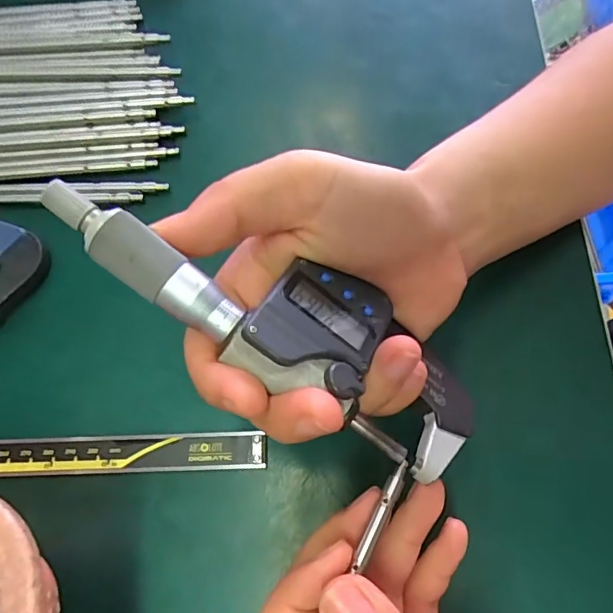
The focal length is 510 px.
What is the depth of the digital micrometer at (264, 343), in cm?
16.6
